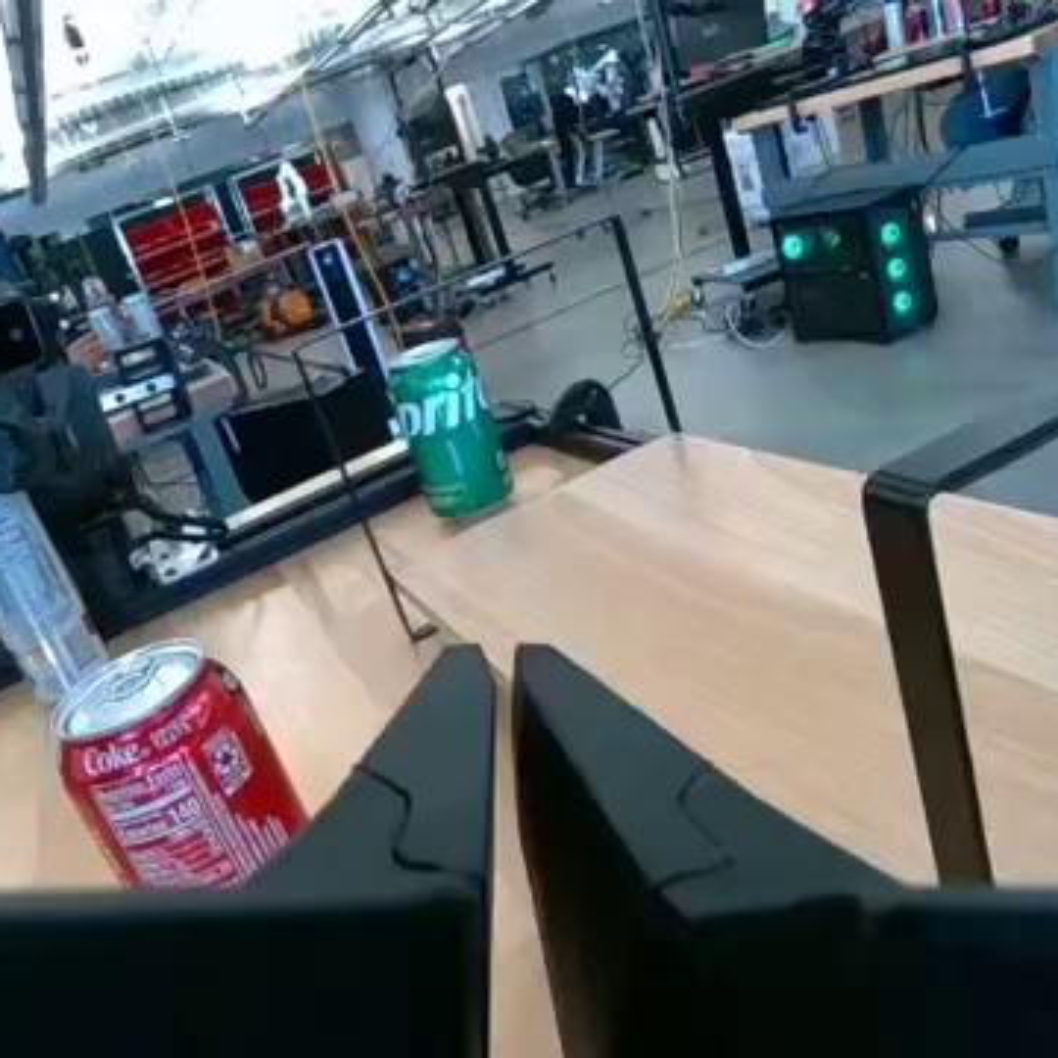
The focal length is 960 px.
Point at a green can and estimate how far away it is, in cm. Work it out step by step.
Location: (445, 424)
Edges: (409, 443), (489, 413)
Span in the image = sqrt((489 - 409)^2 + (443 - 413)^2) = 85 px
Physical span ≈ 6.0 cm
Depth = focal length * physical span / span in the image = 960 * 6.0 / 85 = 67.8 cm
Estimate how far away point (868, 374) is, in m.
2.684
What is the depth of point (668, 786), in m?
0.071
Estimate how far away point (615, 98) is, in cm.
394.1
